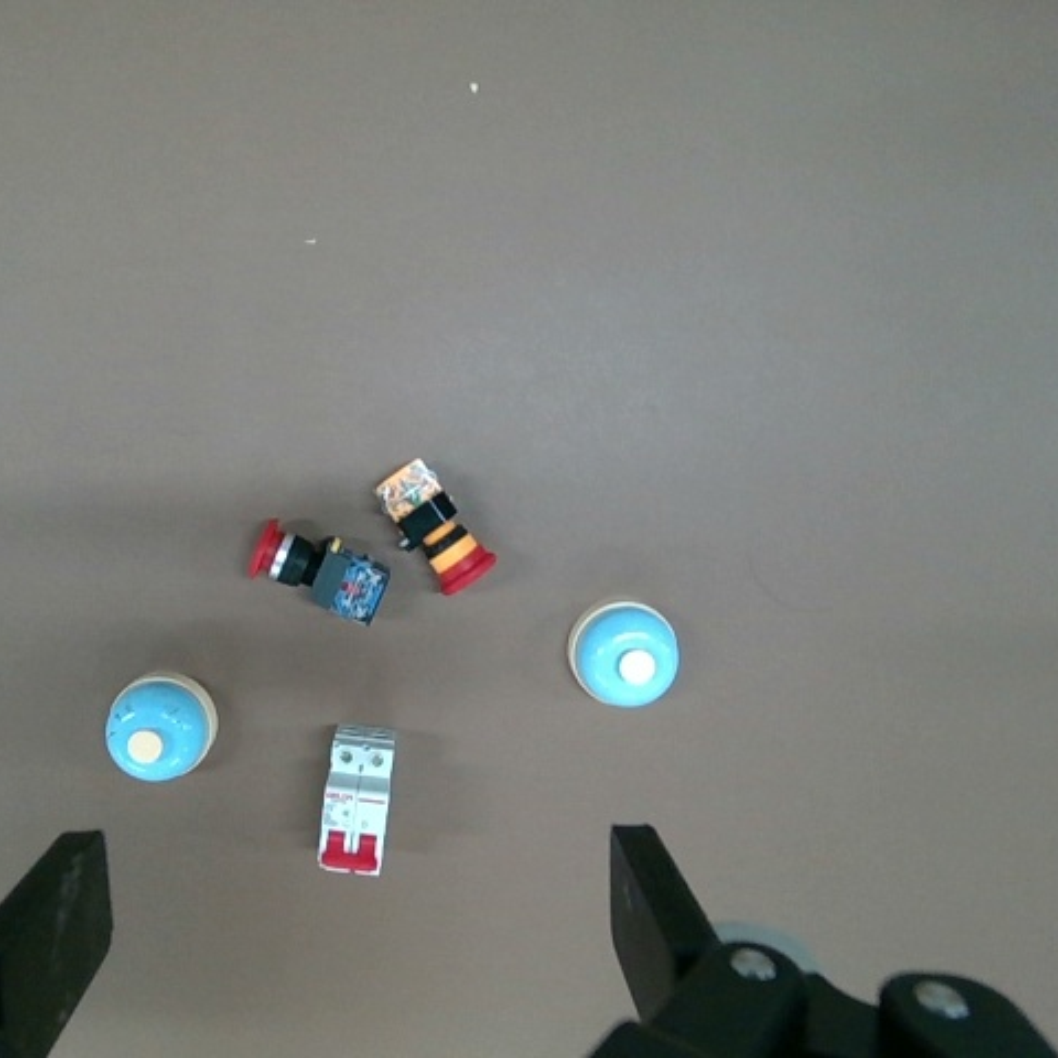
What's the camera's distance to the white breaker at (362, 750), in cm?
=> 48.6 cm
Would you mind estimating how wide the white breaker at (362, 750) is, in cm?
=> 3.6 cm
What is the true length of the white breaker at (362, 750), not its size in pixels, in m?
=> 0.079 m
